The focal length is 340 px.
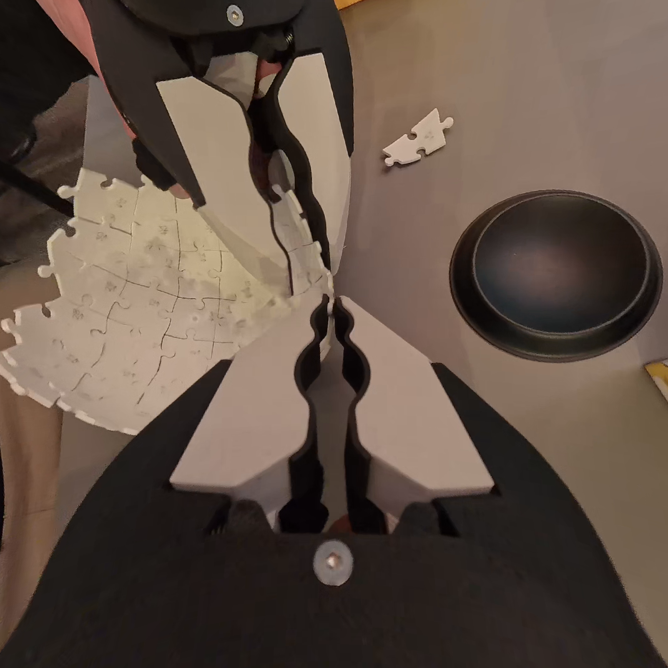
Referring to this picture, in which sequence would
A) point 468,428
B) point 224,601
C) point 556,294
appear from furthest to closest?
point 556,294 > point 468,428 > point 224,601

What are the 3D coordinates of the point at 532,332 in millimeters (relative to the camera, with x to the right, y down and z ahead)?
(91, 0, 154)

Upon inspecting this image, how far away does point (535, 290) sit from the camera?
0.517 ft

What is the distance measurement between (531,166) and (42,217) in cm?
186.1

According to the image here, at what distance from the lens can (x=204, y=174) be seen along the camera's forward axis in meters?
0.126

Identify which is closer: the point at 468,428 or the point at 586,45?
the point at 468,428

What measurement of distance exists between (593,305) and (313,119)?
14.6cm

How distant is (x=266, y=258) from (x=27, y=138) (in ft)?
7.056

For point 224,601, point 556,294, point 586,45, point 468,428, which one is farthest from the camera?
point 586,45

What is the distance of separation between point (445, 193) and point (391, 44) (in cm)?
12.7

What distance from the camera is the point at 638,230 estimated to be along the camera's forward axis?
0.151 m

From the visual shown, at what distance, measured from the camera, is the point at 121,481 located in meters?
0.064

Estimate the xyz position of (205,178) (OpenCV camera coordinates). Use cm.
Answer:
(-4.9, -5.9, 12.7)

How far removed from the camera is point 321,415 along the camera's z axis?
18.5 cm

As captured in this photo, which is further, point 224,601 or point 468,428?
point 468,428

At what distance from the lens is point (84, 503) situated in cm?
6.1

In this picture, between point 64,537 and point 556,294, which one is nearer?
point 64,537

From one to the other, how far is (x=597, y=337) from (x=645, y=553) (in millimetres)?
88

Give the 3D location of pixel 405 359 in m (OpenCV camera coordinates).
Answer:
(0.020, 0.007, 0.097)

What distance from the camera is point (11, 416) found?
25.4cm

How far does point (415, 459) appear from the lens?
2.73 inches

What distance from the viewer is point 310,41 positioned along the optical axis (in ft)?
0.437

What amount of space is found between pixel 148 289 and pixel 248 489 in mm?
159
